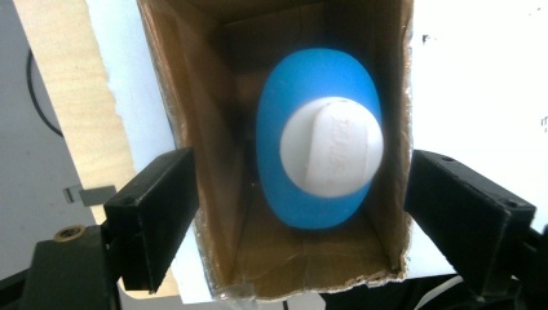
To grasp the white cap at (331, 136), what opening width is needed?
About 3.1 cm.
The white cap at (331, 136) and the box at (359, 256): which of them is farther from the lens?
The box.
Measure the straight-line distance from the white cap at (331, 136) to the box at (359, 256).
About 9.6 cm.
